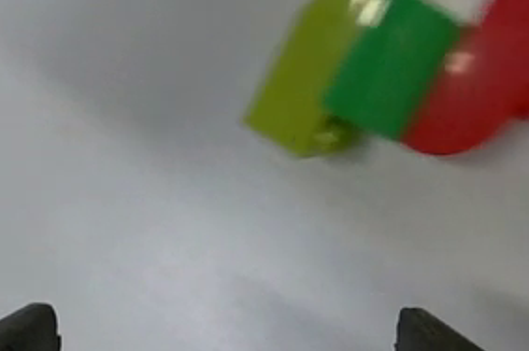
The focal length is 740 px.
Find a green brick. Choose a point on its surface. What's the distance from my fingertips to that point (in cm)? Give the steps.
Where the fingertips would meet: at (223, 324), depth ≈ 14.9 cm
Green brick: at (387, 71), depth ≈ 17.1 cm
Ahead = object depth − fingertip depth = 17.1 − 14.9 = 2.2 cm
Right of the fingertips ≈ 3.7 cm
Down from the fingertips ≈ -5.6 cm
Total distance = √(ahead² + right² + down²) = √(2.2² + 3.7² + (-5.6)²) = 7.1 cm
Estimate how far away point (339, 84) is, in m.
0.18
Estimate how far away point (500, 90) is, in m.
0.17
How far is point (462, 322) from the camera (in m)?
0.21
